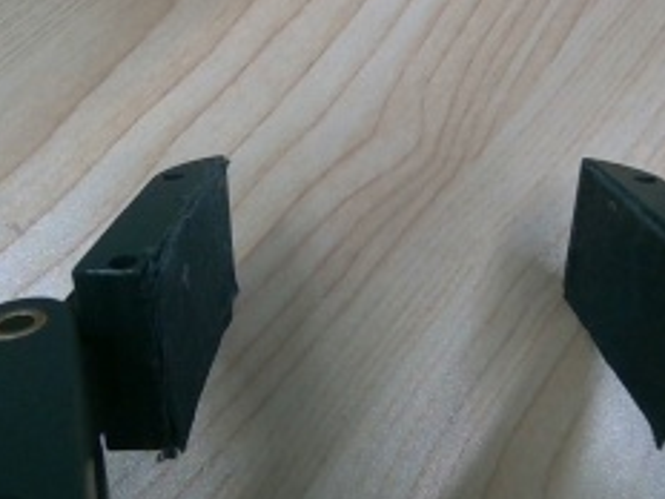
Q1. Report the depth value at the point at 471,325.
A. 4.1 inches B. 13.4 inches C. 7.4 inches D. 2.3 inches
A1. A. 4.1 inches

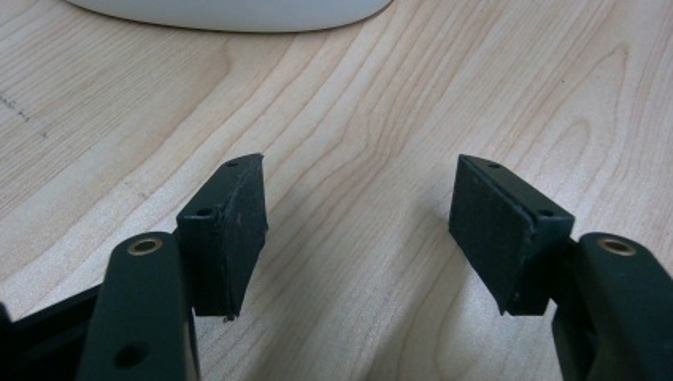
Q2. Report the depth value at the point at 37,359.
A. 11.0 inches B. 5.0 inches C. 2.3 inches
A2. C. 2.3 inches

